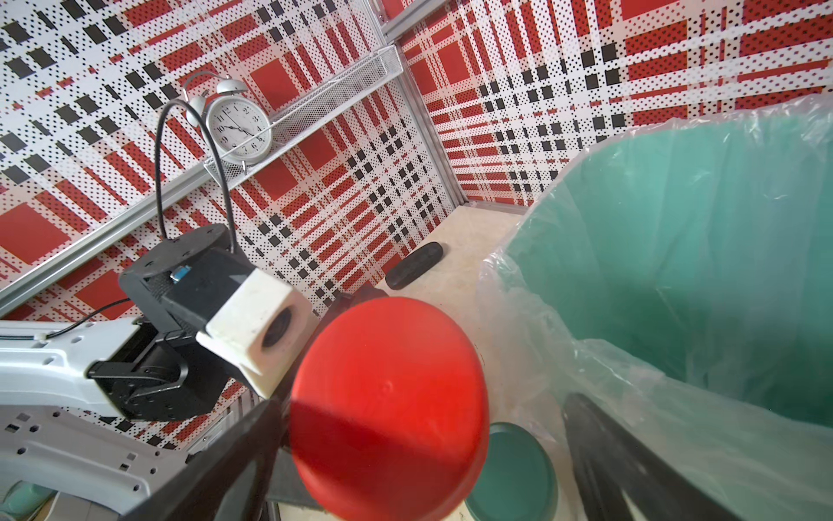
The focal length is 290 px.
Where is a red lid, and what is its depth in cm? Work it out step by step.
Position in the image: (388, 413)
Edge pixels: (290, 409), (487, 409)
Apparent size = 487 - 290 = 197 px
Real size: about 5.9 cm
Distance = focal length * real size / apparent size = 290 * 5.9 / 197 = 8.7 cm
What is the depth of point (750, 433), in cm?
10.0
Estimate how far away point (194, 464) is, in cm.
6.6
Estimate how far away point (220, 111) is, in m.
0.513
